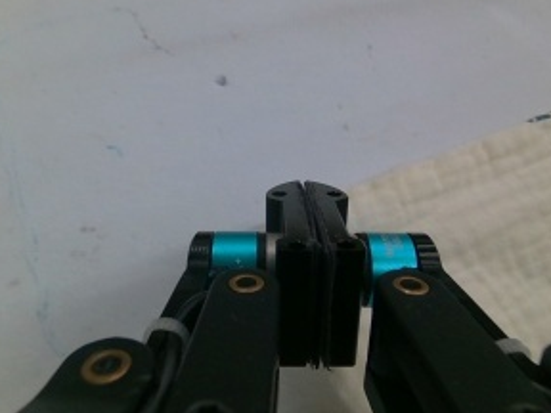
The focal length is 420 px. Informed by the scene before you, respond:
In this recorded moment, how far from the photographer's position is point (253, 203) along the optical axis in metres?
0.154

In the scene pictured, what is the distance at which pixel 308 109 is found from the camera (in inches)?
7.29

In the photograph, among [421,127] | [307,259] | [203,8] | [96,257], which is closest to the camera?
[307,259]

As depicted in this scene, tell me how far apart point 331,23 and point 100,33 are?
11.9 centimetres

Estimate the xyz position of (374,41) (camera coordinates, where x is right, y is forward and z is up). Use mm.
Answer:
(52, 221, 88)

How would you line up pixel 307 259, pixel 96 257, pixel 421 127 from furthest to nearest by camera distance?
pixel 421 127 → pixel 96 257 → pixel 307 259

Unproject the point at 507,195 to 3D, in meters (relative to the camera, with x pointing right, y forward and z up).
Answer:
(0.098, 0.178, 0.005)

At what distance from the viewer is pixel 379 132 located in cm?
18.5

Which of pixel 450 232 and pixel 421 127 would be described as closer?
pixel 450 232

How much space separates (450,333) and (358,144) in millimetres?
126

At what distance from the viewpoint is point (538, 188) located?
18.4 cm

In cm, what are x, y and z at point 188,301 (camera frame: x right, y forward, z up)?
(-1.6, 7.7, -1.7)

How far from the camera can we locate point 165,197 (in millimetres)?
149

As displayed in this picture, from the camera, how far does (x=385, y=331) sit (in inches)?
2.80

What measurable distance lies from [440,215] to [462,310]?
0.106 m

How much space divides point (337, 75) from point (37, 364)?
169 mm

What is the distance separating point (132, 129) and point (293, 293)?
0.112 m

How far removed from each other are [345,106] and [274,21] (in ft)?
0.214

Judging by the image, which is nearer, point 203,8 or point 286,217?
point 286,217

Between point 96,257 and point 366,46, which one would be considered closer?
point 96,257

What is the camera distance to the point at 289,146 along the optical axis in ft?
0.565

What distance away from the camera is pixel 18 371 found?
0.368 feet

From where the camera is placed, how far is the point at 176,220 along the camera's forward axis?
145 mm
